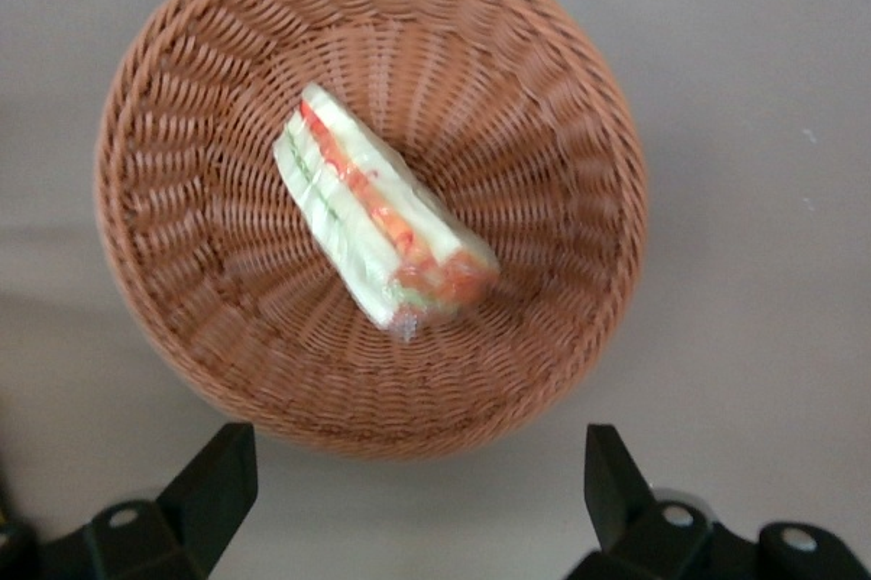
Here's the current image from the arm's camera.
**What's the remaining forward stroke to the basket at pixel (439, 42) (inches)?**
6.7

